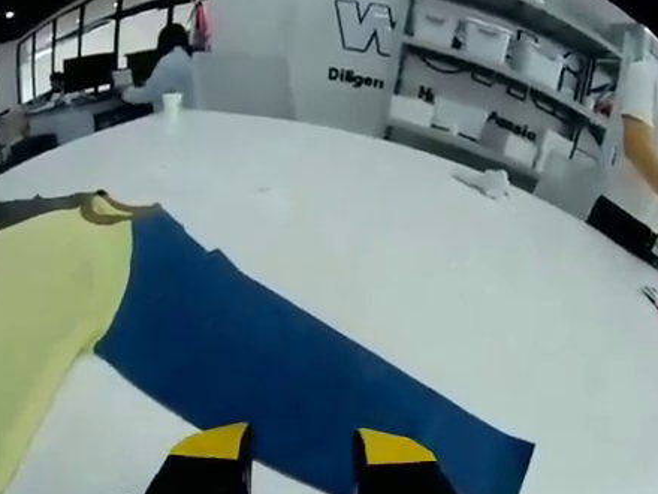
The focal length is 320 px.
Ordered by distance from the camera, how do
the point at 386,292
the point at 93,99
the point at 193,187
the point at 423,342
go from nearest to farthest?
1. the point at 423,342
2. the point at 386,292
3. the point at 193,187
4. the point at 93,99

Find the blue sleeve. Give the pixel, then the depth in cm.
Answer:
(293, 374), 19.5 cm

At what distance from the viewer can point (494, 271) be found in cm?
36.8

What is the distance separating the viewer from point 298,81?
7.918ft

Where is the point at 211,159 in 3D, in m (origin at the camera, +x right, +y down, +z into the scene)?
(-0.210, -0.166, 0.540)

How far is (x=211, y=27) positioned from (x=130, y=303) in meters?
2.866

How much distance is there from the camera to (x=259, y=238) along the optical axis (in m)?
0.332

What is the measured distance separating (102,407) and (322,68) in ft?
8.858

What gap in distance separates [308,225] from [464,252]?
20.5 cm

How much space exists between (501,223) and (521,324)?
295mm

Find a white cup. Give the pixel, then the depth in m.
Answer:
(169,98), 0.853 m

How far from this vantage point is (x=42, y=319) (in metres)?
0.177

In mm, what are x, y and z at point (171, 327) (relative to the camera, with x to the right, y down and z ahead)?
(-114, 57, 205)

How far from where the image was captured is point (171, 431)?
0.467 ft

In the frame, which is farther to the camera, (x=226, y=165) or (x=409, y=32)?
(x=409, y=32)

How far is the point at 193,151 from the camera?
57.1 cm

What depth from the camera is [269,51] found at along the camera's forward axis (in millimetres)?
2268

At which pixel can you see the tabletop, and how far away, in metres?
(428, 285), 0.313 metres

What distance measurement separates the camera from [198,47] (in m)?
2.094

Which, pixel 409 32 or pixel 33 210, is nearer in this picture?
pixel 33 210
